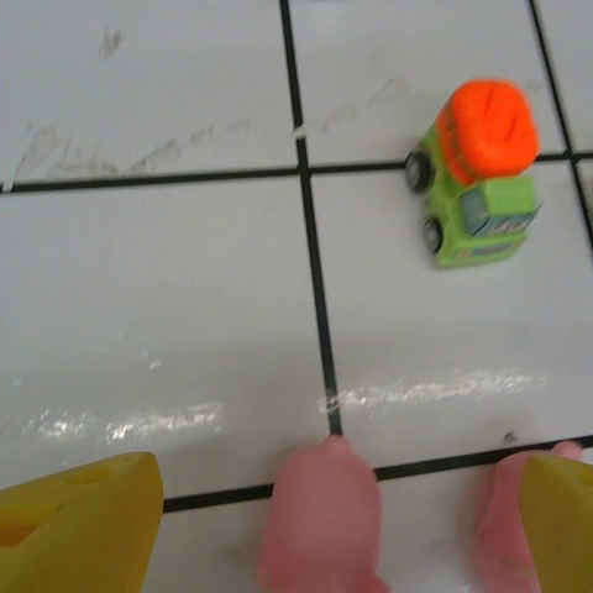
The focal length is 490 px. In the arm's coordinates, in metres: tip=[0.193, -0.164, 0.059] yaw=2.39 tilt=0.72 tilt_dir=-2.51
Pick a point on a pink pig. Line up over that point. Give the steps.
Pink pig: at (320, 542)
Spot straight below the gripper: (318, 462)
Offset right in the image ≈ 0.000 m
Offset up in the image ≈ -0.019 m
Image right, in the arm's axes = (cos(yaw), sin(yaw)) = (cos(2.39), sin(2.39)) = (-0.731, 0.683)
Image up, in the arm's axes = (-sin(yaw), cos(yaw)) = (-0.683, -0.731)
Move = offset right × image right + offset up × image up = 0.000 × (-0.731, 0.683) + (-0.019) × (-0.683, -0.731) = (0.013, 0.014) m
Target = tip + move = (0.193, -0.164) + (0.013, 0.014) = (0.206, -0.150) m
Length of the move = √(0.013² + 0.014²) = 0.019 m
Lined up to begin with (within 0.02 m)? 0.019 < 0.02, so yes
